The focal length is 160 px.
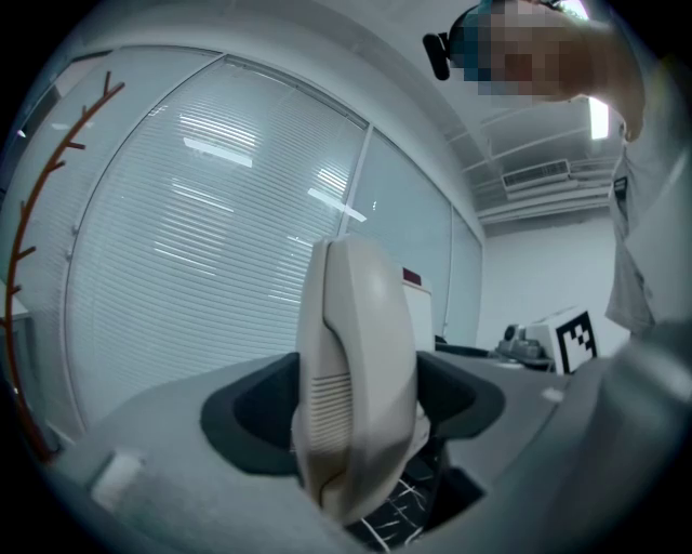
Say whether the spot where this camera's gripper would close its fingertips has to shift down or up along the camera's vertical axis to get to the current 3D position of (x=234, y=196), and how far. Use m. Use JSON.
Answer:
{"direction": "up", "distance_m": 0.382}

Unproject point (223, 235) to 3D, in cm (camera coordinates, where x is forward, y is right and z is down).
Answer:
(53.0, -47.7, -15.7)

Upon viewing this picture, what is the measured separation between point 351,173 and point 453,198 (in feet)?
4.863

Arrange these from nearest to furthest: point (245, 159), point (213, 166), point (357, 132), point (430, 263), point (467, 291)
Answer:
point (213, 166) < point (245, 159) < point (357, 132) < point (430, 263) < point (467, 291)

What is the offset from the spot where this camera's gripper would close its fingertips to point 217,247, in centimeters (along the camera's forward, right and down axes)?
(40.7, -49.7, -16.3)

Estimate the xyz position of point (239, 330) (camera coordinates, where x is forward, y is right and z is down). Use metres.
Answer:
(0.547, -0.417, 0.210)

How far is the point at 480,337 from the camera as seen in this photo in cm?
190.6

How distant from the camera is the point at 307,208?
2.435ft

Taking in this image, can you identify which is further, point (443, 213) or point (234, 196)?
point (443, 213)

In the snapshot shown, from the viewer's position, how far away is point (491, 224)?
2187mm

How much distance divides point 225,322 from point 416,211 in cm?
142.4

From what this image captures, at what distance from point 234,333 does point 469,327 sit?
8.116 feet

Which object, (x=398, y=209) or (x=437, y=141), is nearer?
(x=398, y=209)

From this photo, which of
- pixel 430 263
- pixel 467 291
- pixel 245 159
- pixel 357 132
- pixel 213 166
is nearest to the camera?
pixel 213 166

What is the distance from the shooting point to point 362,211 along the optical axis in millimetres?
918

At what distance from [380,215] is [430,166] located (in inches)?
43.06

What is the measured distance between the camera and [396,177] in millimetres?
1107

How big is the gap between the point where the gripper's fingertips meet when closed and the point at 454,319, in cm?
187.5

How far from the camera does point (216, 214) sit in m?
0.514

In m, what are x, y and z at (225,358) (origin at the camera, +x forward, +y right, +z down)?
(0.501, -0.468, 0.317)

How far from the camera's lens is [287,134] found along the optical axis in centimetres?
67.6

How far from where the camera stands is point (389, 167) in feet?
3.538

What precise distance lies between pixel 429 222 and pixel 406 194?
356mm

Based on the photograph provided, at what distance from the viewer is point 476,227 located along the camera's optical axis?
6.780ft

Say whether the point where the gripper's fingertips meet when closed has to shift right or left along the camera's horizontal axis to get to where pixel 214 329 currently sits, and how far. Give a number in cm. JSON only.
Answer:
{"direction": "left", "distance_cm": 49.9}

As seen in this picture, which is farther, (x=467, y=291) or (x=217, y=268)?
(x=467, y=291)

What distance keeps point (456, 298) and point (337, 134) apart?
1844 mm
